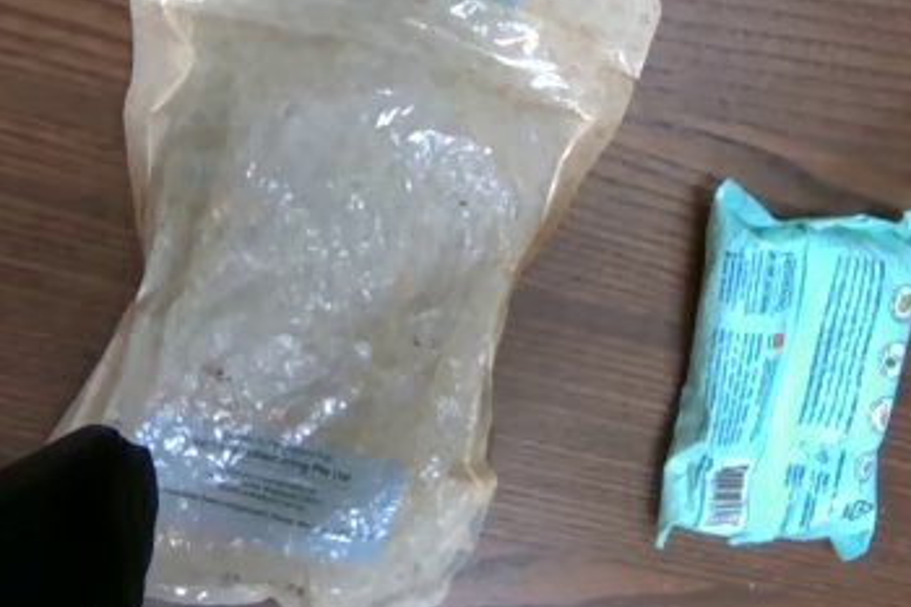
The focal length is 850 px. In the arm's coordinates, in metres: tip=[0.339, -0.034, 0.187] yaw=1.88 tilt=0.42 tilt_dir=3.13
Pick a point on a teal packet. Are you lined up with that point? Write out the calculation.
Teal packet: at (813, 280)
Going straight down, the gripper lands at: (461, 262)
Offset right in the image ~ 0.115 m
Offset up in the image ~ -0.007 m
Image right, in the arm's axes = (cos(yaw), sin(yaw)) = (cos(1.88), sin(1.88)) = (-0.304, 0.953)
Image up, in the arm's axes = (-sin(yaw), cos(yaw)) = (-0.953, -0.304)
Move = offset right * image right + offset up * image up = 0.115 * (-0.304, 0.953) + (-0.007) * (-0.953, -0.304) = (-0.028, 0.112) m
Goal = tip + move = (0.339, -0.034) + (-0.028, 0.112) = (0.311, 0.078) m
Length of the move = sqrt((-0.028)**2 + 0.112**2) = 0.115 m
Lined up (within 0.02 m)? 0.115 >= 0.02, so no
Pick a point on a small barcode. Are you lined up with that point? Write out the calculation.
Small barcode: at (727, 504)
Going straight down, the gripper lands at: (461, 262)
Offset right in the image ~ 0.093 m
Offset up in the image ~ -0.087 m
Image right, in the arm's axes = (cos(yaw), sin(yaw)) = (cos(1.88), sin(1.88)) = (-0.304, 0.953)
Image up, in the arm's axes = (-sin(yaw), cos(yaw)) = (-0.953, -0.304)
Move = offset right * image right + offset up * image up = 0.093 * (-0.304, 0.953) + (-0.087) * (-0.953, -0.304) = (0.055, 0.115) m
Goal = tip + move = (0.339, -0.034) + (0.055, 0.115) = (0.394, 0.081) m
Length of the move = sqrt(0.055**2 + 0.115**2) = 0.127 m
Lined up (within 0.02 m)? 0.127 >= 0.02, so no
